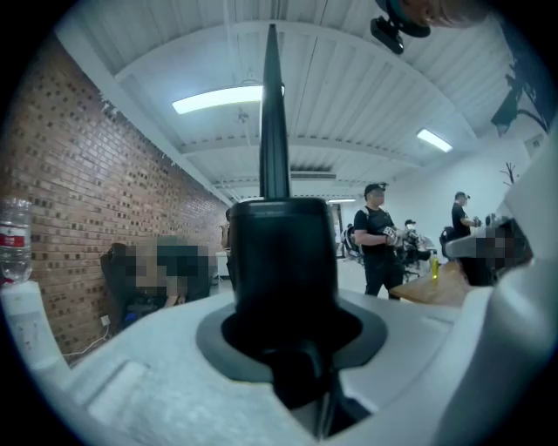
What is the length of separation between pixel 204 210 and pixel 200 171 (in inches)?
34.10

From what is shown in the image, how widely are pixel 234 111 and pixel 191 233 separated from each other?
1944 mm

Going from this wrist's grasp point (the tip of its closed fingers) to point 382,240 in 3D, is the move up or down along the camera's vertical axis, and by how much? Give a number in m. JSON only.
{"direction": "down", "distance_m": 0.124}

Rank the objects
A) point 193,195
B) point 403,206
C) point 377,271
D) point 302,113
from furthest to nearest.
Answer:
point 403,206 → point 193,195 → point 302,113 → point 377,271

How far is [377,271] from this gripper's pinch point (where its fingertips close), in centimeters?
139.5

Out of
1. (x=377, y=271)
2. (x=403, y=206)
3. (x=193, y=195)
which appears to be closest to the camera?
(x=377, y=271)

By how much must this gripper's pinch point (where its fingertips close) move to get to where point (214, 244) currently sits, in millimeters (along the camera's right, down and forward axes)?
(-1563, 477, 2688)

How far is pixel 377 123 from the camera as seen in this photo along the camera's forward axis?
1.414 meters

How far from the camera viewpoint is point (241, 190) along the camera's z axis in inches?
135.99

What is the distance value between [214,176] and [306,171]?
2.086 m

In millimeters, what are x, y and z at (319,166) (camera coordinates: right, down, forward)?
(833, -1207, 2712)

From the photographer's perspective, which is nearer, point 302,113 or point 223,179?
point 302,113

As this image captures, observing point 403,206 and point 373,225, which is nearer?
point 373,225

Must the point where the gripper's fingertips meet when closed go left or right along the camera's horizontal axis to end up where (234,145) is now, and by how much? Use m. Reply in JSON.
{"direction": "left", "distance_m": 0.724}

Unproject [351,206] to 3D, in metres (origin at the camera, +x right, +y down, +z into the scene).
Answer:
(2.248, -0.466, 3.909)

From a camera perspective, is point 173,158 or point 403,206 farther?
point 403,206

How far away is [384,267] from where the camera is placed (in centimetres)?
104.0

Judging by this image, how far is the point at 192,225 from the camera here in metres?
2.000

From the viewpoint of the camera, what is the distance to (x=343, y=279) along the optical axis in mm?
2724

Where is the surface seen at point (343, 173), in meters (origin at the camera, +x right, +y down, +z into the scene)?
(1.571, -1.206, 3.030)

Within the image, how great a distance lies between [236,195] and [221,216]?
735mm

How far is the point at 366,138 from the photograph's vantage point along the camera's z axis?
1761 millimetres

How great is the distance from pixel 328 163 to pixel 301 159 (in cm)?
61.7

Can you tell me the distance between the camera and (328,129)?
1.661 metres

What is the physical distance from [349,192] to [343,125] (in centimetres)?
266.0

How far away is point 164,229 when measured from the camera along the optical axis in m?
1.346

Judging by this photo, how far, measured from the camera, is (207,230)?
8.390 ft
